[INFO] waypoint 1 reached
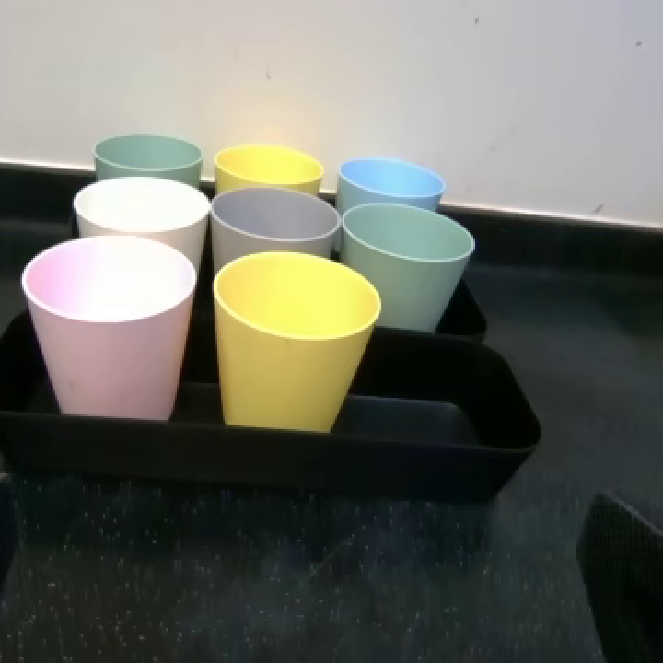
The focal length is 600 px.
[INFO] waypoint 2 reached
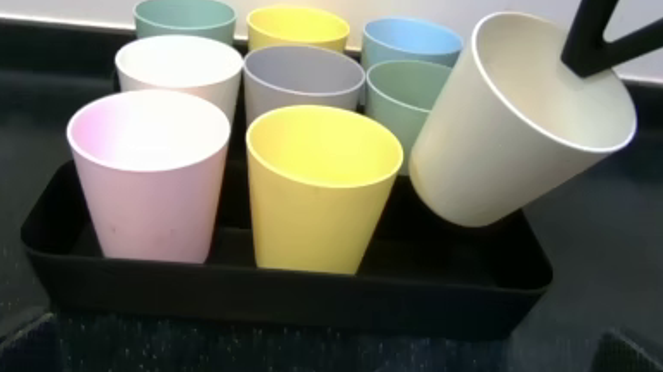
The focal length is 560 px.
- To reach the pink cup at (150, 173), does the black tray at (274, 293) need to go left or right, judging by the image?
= left
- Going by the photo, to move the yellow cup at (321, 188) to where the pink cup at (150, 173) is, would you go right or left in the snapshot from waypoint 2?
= left
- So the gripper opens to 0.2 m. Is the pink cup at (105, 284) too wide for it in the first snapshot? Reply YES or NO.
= NO
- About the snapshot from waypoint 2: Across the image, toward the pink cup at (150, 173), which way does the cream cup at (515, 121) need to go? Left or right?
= left
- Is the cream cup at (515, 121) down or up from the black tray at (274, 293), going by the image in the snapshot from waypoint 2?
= up
